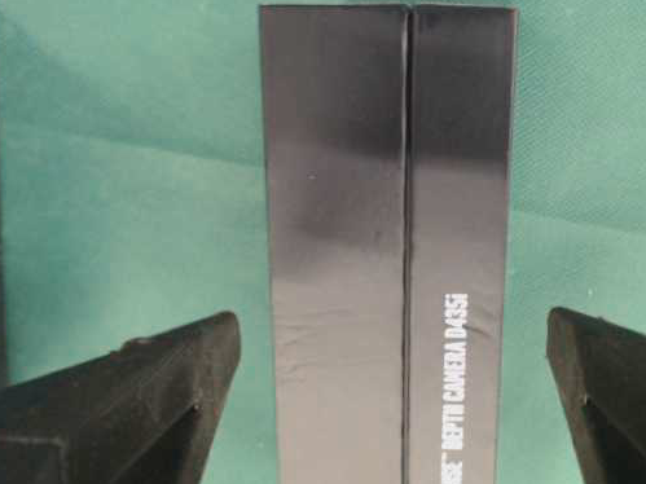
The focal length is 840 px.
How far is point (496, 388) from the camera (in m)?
0.185
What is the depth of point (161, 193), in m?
0.273
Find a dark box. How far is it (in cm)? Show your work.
Pixel: (389, 298)
Edge pixels: (271, 289), (504, 289)
Apparent size = 504 - 271 = 233 px
True size: about 5.0 cm
Distance = focal length * true size / apparent size = 840 * 5.0 / 233 = 18.0 cm
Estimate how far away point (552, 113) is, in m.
0.252
